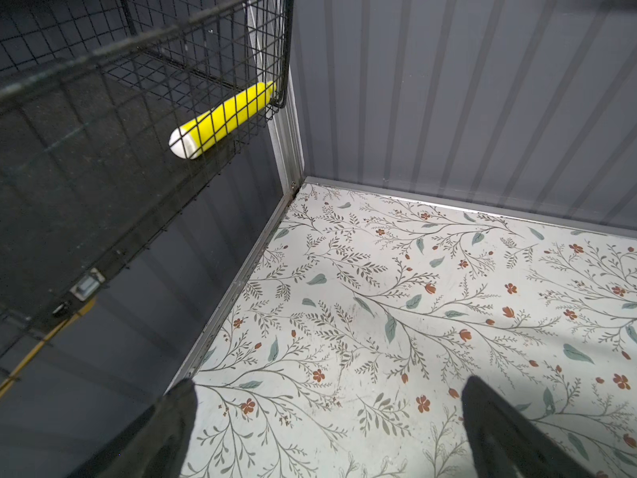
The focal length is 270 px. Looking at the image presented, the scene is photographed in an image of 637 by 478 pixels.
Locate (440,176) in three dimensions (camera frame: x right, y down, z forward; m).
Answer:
(0.240, -0.115, 0.518)

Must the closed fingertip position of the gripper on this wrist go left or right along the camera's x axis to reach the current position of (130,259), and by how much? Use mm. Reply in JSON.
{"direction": "left", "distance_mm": 96}

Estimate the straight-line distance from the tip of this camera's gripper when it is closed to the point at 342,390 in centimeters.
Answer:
26.5

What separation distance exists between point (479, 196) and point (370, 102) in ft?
0.902

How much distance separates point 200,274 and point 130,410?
0.572 ft

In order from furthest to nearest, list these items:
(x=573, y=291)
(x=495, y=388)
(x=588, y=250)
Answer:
(x=588, y=250) > (x=573, y=291) > (x=495, y=388)

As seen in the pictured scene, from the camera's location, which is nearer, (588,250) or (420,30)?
(420,30)

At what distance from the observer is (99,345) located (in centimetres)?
29.2

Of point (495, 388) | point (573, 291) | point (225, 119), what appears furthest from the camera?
point (573, 291)

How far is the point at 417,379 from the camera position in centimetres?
32.6

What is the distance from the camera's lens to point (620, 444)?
0.881ft

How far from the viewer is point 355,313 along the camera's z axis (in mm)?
389

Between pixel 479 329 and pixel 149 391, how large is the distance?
44.8 cm

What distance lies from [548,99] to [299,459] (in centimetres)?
54.8

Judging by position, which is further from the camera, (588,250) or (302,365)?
(588,250)

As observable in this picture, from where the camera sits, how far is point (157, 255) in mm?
338

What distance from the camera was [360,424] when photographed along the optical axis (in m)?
0.305

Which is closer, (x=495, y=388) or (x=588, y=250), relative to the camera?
(x=495, y=388)

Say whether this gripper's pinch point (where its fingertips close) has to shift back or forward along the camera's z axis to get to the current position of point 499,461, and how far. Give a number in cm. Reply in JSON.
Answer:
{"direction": "back", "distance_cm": 1.7}

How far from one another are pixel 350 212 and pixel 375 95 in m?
0.196

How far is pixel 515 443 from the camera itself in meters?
0.067

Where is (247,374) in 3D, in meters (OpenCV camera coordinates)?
(-0.092, 0.164, 0.351)

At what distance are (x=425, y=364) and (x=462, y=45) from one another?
0.410 m

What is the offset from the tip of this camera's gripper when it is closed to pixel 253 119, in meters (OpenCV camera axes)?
(-0.051, -0.134, 0.107)

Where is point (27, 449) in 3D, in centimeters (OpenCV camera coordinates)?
(-25.9, 17.5, 24.9)

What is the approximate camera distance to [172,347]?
1.276ft

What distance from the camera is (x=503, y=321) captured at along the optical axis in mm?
359
